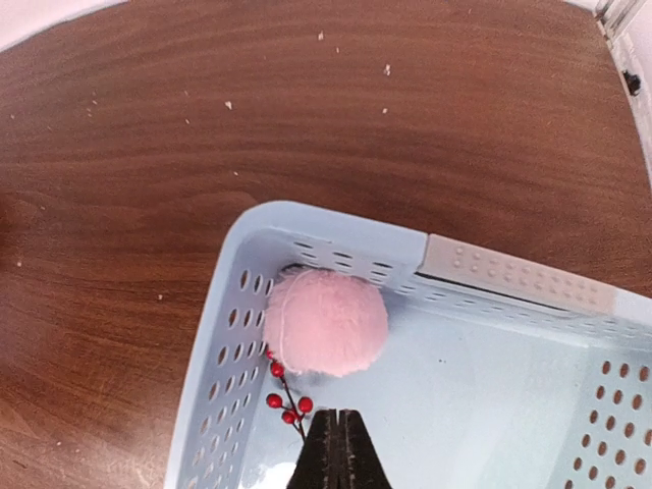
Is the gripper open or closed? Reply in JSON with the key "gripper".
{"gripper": "closed"}

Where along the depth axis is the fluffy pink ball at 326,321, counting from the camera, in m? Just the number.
0.141

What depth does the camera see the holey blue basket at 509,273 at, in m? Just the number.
0.104

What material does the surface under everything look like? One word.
Wood

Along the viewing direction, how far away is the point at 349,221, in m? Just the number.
0.112

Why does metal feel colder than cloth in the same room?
Metal conducts heat away from your skin faster than cloth does.

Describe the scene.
A pale blue plastic basket with perforated sides sits on a dark brown wood-grain surface. Inside it are a fluffy pink ball and a sprig of red berries. The dark tips of a gripper show at the bottom of the view.

